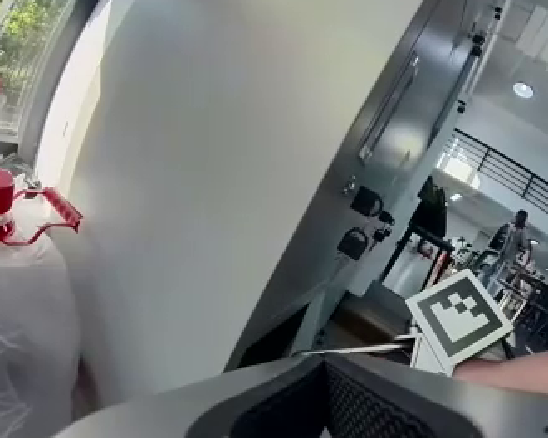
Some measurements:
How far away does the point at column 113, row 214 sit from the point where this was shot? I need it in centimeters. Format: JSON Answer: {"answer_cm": 26.1}
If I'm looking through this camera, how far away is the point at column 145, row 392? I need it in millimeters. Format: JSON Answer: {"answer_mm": 253}
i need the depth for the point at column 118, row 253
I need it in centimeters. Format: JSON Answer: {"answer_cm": 25.7}
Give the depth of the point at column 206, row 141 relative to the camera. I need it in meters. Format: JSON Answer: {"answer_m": 0.197}
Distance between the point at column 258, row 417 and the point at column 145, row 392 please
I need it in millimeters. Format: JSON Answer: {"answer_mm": 280}
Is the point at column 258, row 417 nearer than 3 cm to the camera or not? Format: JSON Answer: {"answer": false}
